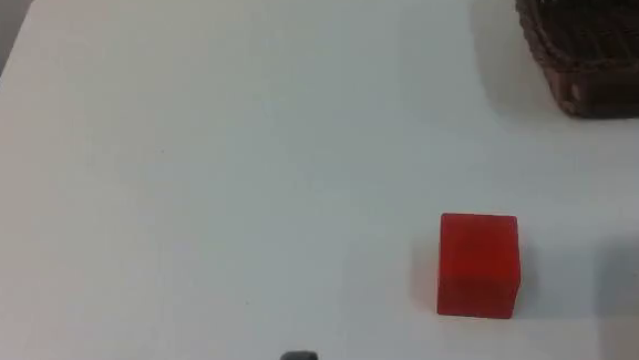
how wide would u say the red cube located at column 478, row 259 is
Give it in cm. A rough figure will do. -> 5
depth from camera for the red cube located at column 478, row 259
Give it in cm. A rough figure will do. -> 42
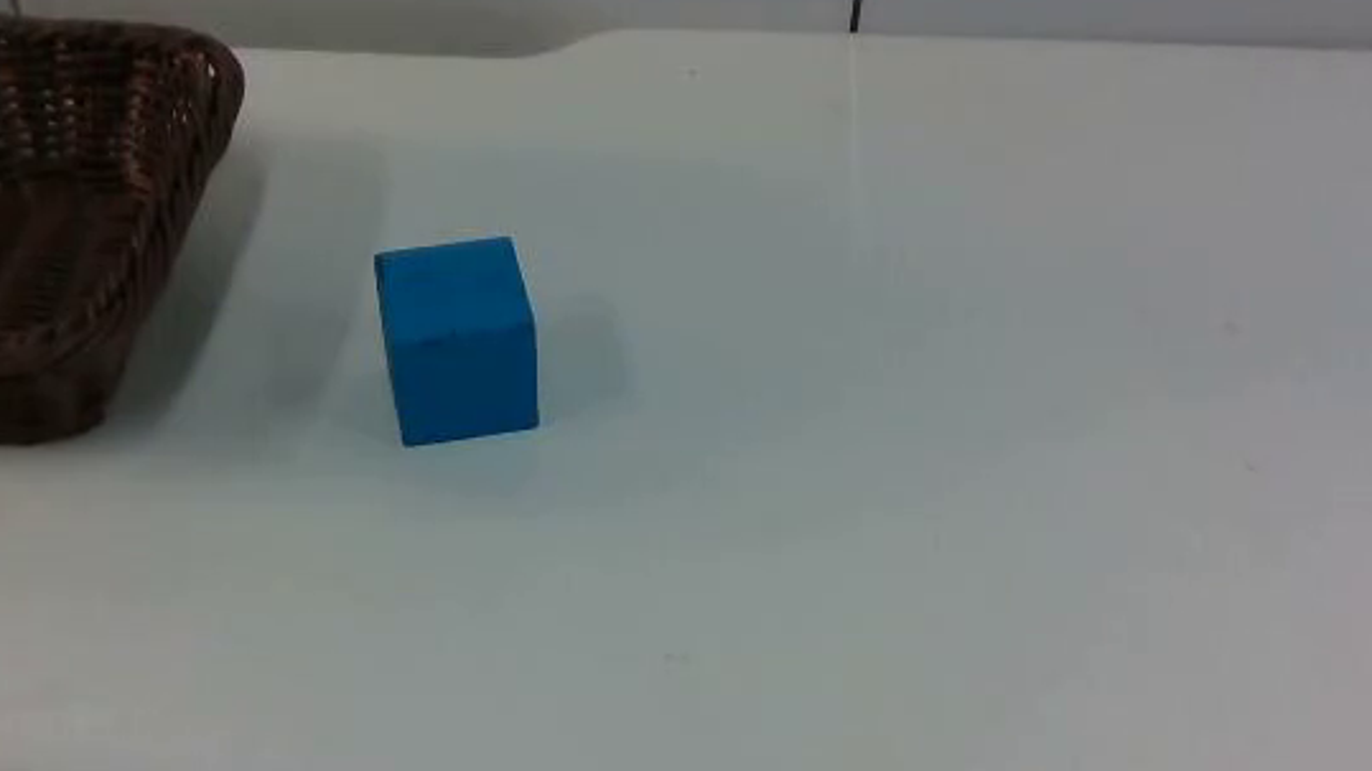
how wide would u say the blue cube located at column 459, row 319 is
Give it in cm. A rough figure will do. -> 5
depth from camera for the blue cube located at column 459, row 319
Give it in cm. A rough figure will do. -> 51
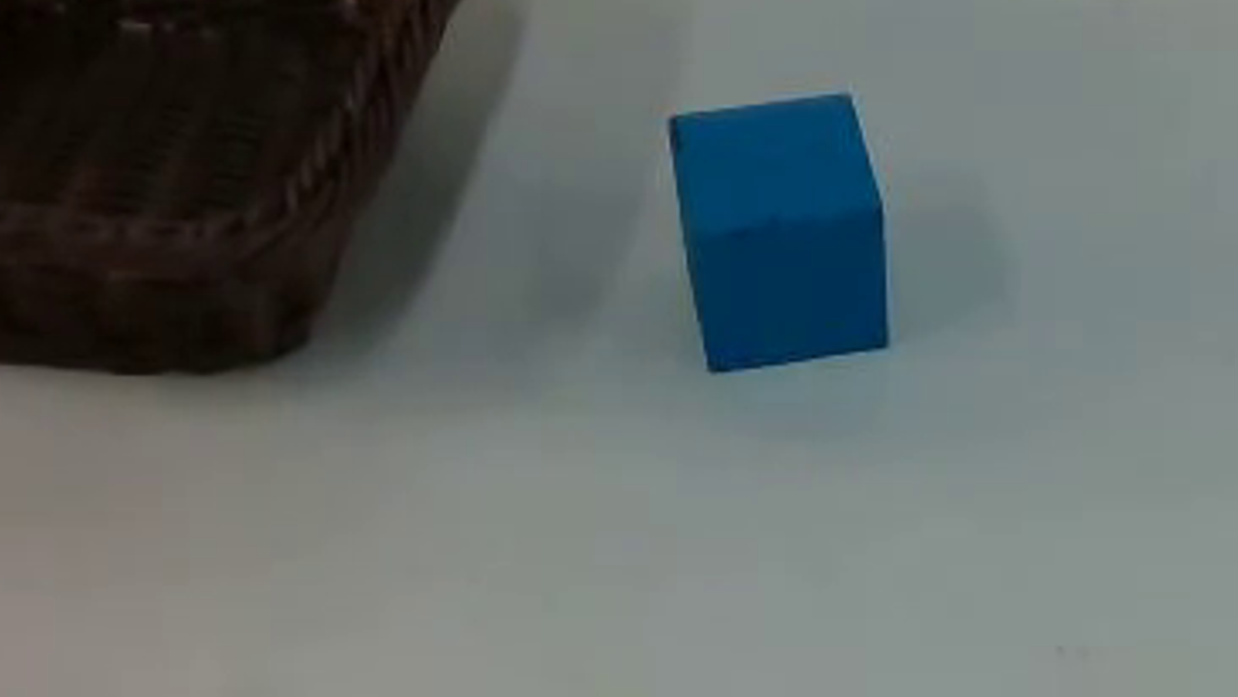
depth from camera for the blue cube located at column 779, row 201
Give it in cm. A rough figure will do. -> 52
